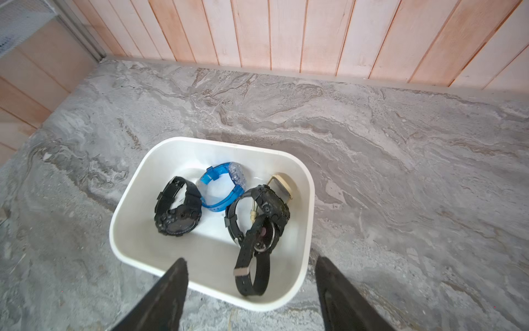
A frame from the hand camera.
- Sorting by position in the frame with the highest in the image listed first, which of the chunky black watch near x=177, y=221 or the blue watch near x=230, y=168 comes first? Answer in JSON.
- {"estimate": "the blue watch"}
- Reading the picture as a north-up map, is the blue watch near x=230, y=168 further south than the chunky black watch near x=177, y=221? Answer in JSON.
- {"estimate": "no"}
- The white storage box near x=182, y=156 would fall on which page of a book spread, right or left, if the image is printed as-is? Answer in JSON.
- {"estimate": "left"}
